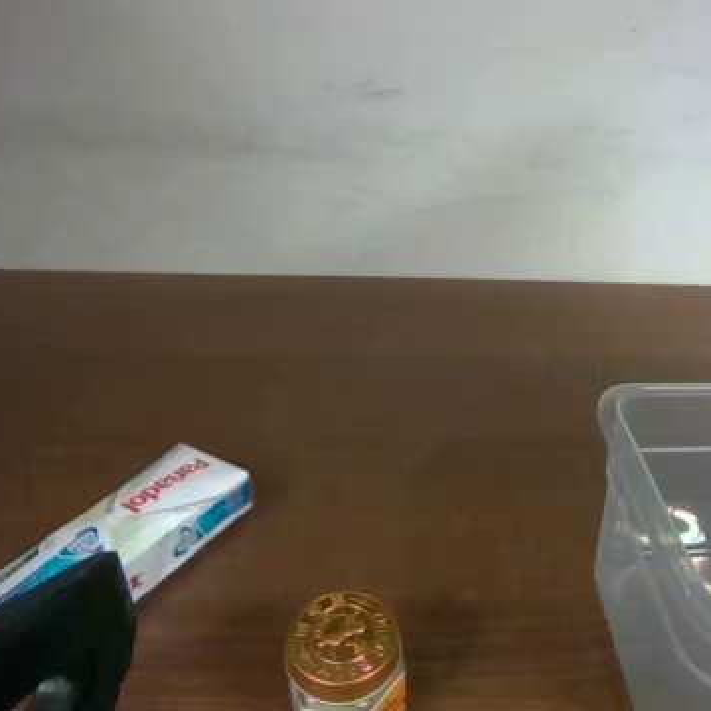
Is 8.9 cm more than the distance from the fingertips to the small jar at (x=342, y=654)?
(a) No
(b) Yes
a
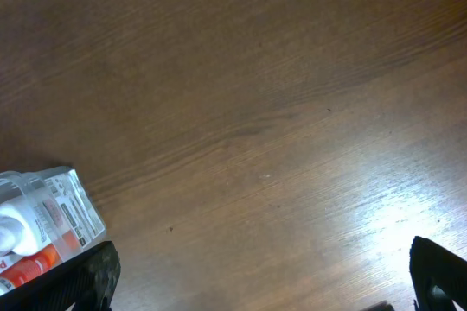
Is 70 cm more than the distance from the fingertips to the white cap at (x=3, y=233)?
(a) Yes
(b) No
a
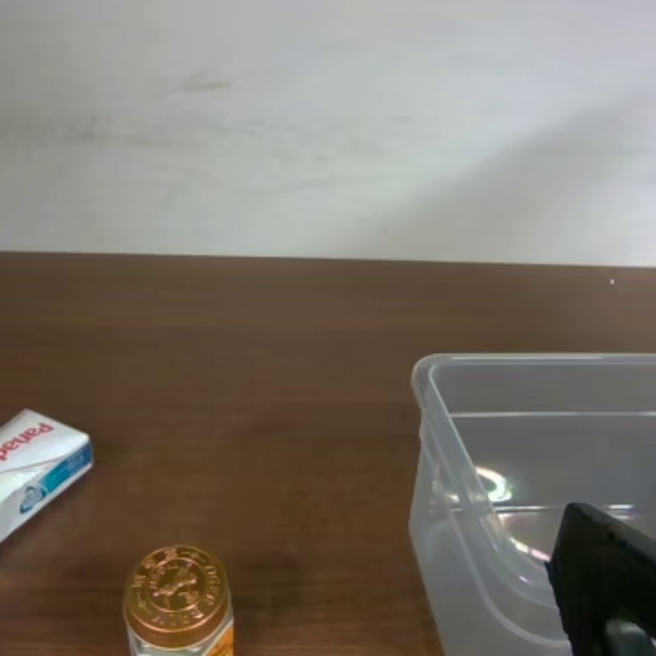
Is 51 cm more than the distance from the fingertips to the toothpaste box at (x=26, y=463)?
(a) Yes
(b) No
a
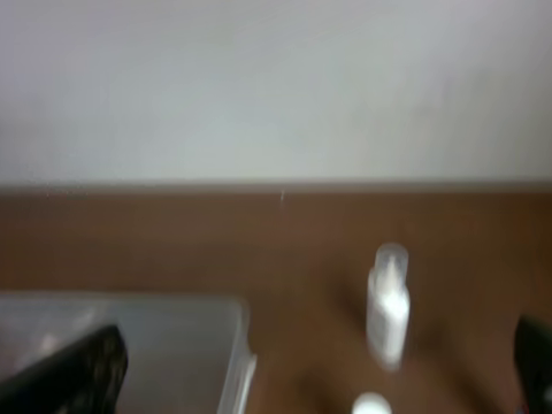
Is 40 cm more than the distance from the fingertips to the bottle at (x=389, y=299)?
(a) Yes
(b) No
a
